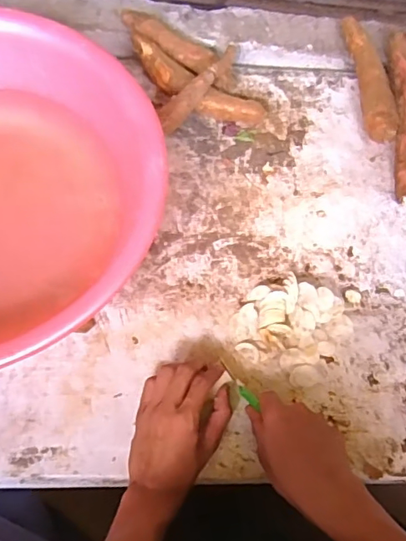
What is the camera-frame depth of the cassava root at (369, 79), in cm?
68.4
